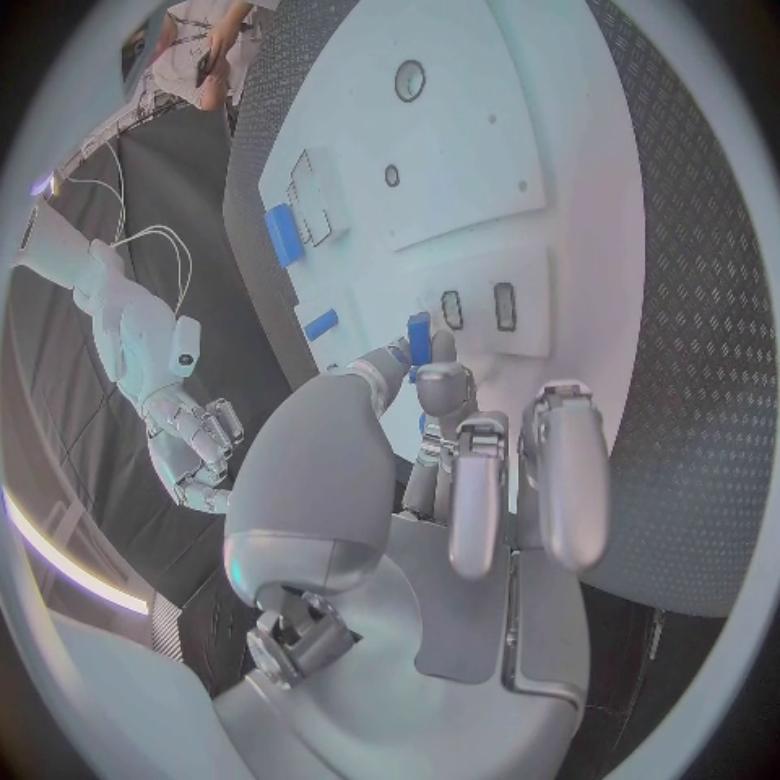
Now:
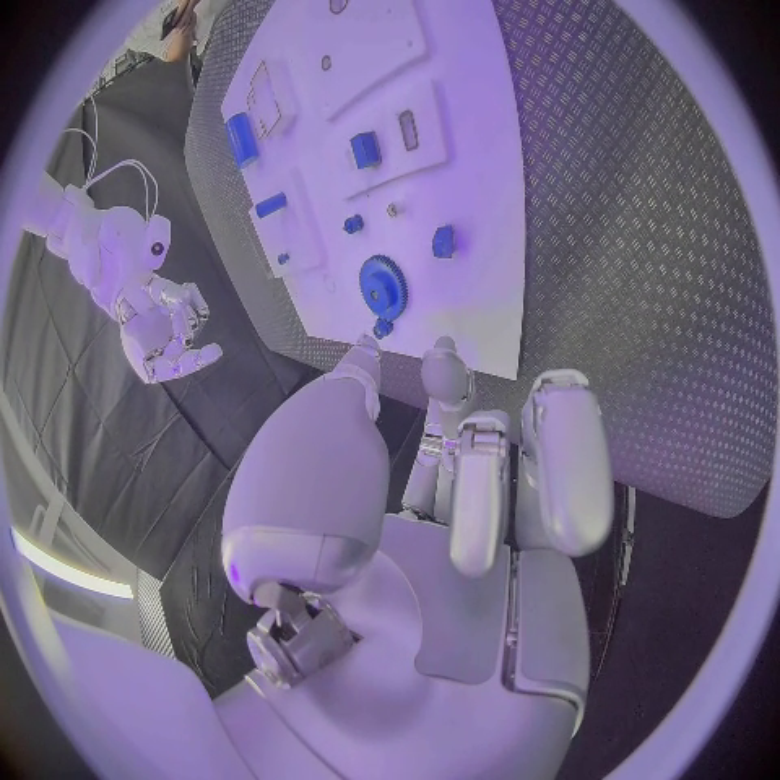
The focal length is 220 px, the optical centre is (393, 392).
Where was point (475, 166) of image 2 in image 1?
[577, 364]
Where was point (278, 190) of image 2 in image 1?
[328, 307]
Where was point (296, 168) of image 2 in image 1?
[350, 288]
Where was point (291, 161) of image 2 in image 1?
[344, 279]
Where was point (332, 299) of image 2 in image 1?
[385, 420]
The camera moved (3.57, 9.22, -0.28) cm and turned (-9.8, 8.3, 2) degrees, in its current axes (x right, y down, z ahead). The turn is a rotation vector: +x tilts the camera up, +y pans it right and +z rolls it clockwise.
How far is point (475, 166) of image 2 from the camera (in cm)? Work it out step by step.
Same point in image 1: (577, 364)
Lens distortion: too large to triangulate
Estimated depth: about 11.8 cm
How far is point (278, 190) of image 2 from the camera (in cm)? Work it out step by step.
Same point in image 1: (328, 307)
Lens distortion: too large to triangulate
Estimated depth: about 22.4 cm
